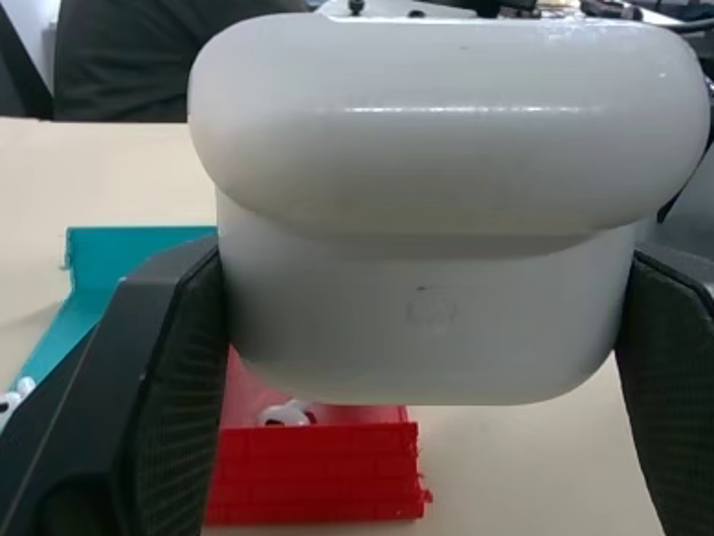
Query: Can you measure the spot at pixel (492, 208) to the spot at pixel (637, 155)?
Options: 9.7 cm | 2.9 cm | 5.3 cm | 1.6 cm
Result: 1.6 cm
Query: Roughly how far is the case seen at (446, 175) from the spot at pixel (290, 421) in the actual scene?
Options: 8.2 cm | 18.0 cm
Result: 18.0 cm
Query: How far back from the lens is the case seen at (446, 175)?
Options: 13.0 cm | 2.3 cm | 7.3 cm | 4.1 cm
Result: 7.3 cm
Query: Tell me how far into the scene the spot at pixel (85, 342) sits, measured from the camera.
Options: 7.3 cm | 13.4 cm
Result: 7.3 cm
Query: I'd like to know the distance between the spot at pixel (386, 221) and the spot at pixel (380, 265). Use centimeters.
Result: 0.8 cm
